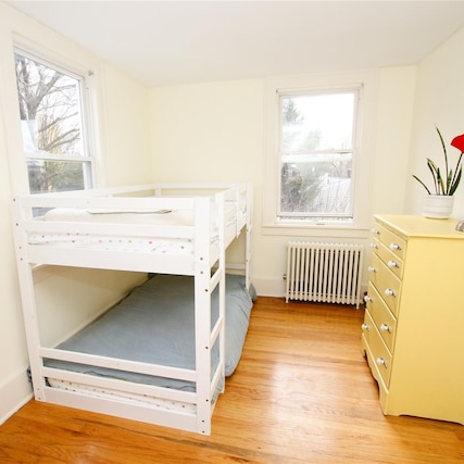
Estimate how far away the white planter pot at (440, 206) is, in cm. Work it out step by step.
Endpoints: (422, 206), (453, 206)
Real span ≈ 17.6 cm
Span in the image = 453 - 422 = 31 px
Focal length ≈ 310 px
Distance from the camera = focal length * real span / span in the image = 310 * 17.6 / 31 = 176.0 cm
